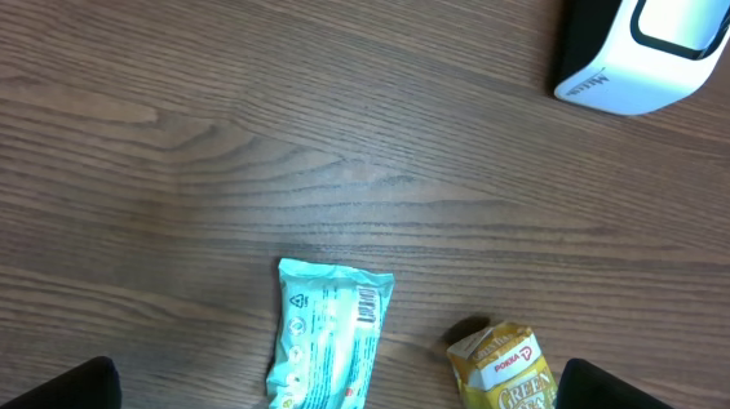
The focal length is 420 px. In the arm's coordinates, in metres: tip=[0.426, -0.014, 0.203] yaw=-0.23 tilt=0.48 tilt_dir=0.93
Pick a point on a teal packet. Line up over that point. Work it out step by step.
Teal packet: at (335, 296)
Spot straight below the gripper: (272, 276)
Error right in the picture ≈ 0.042 m
Error up in the picture ≈ -0.011 m
Picture right, in the arm's axes = (cos(yaw), sin(yaw)) = (cos(-0.23), sin(-0.23)) = (0.974, -0.228)
Picture up, in the arm's axes = (-sin(yaw), cos(yaw)) = (0.228, 0.974)
Move = error right × picture right + error up × picture up = 0.042 × (0.974, -0.228) + (-0.011) × (0.228, 0.974) = (0.038, -0.020) m
Goal = tip + move = (0.426, -0.014) + (0.038, -0.020) = (0.464, -0.034) m
Length of the move = √(0.038² + (-0.020)²) = 0.043 m
Already lined up (within 0.02 m)? 0.043 ≥ 0.02, so no
